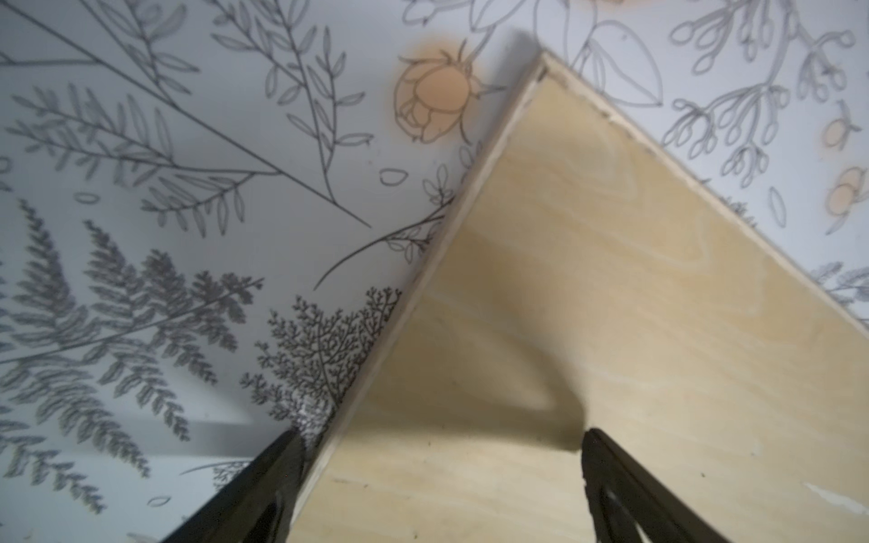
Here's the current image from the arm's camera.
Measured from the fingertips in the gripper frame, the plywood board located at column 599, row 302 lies 48mm right, 38mm up and 16mm forward.
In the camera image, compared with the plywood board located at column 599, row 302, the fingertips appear lower.
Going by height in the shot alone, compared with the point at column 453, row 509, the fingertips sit higher.
